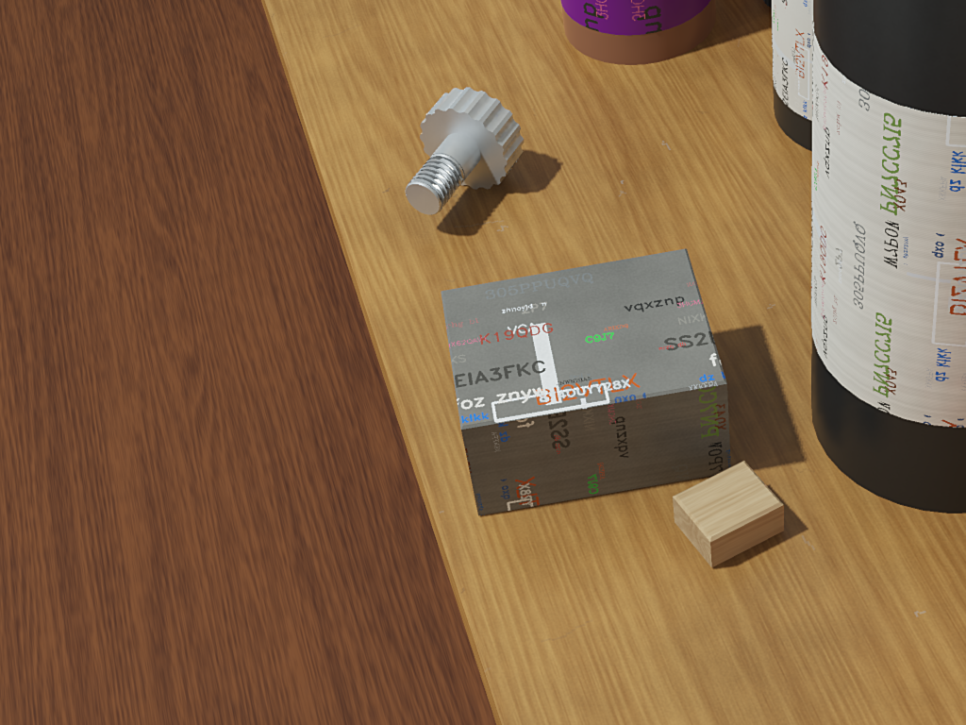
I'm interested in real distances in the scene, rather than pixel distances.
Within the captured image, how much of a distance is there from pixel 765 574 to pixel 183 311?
4.614 feet

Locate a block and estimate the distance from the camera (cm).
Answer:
[728, 514], 55.2 cm

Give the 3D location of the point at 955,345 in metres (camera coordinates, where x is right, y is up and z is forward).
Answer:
(0.133, 0.005, 0.508)

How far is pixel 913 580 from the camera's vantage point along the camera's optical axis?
544 mm

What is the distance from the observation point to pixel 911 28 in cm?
44.0

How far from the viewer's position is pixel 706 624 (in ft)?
1.78

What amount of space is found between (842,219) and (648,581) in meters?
0.13

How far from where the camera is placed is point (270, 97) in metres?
2.14

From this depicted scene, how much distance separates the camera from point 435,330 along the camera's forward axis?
64.6cm

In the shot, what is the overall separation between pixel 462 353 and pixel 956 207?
6.71 inches

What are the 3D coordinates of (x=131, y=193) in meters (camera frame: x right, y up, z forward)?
(-0.401, 0.193, 2.047)

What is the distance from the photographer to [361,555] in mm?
1630

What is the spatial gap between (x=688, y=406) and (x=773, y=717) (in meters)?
0.10

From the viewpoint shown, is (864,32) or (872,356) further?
(872,356)

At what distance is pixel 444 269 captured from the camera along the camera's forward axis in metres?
0.67

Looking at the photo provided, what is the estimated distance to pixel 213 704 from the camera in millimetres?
1535

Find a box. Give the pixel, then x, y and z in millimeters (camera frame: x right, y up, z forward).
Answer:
(587,381), at (32, -6, 559)

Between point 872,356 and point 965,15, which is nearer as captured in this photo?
point 965,15

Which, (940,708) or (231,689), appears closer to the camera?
(940,708)
